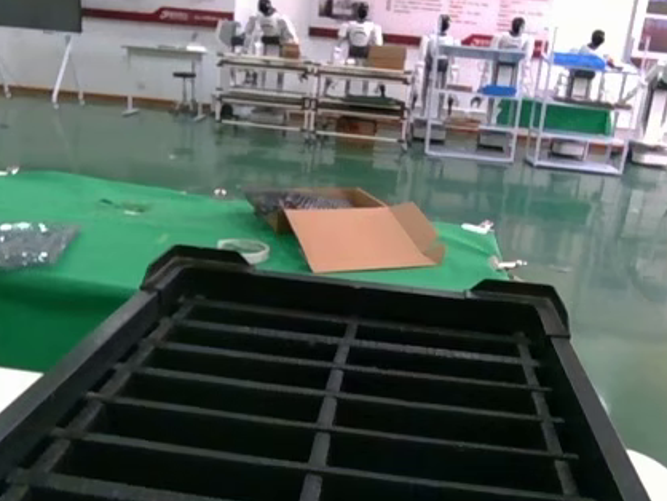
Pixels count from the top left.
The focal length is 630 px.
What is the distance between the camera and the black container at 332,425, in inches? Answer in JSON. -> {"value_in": 15.2}
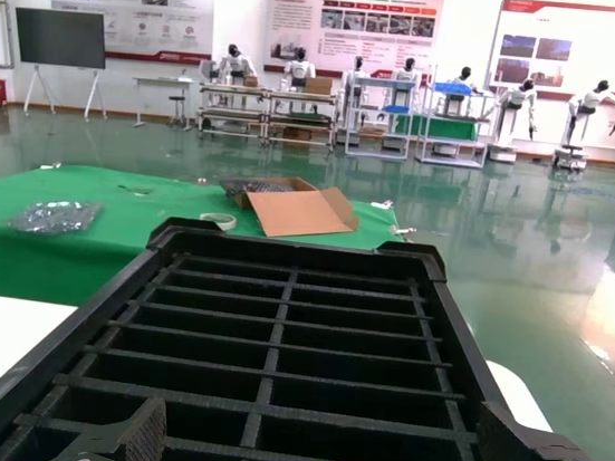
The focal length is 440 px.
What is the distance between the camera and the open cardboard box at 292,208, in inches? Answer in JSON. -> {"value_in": 39.8}
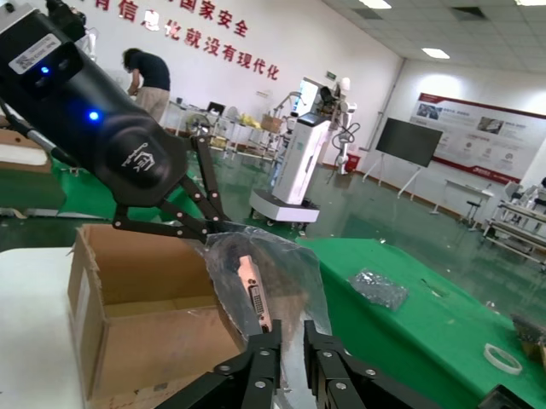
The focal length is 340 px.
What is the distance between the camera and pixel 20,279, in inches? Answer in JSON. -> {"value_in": 24.2}
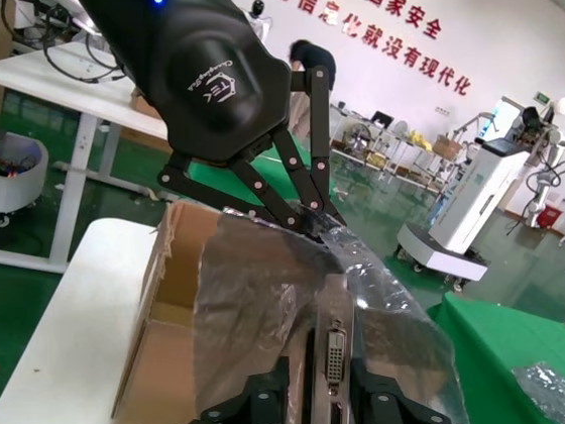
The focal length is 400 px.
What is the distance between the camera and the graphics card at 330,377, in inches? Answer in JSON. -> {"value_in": 5.6}
